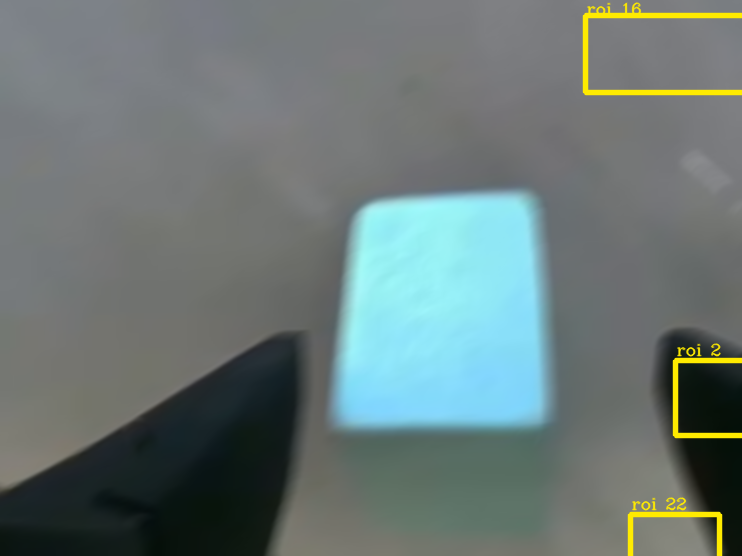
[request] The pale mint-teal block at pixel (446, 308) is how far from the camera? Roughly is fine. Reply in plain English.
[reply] About 11 cm from the camera.
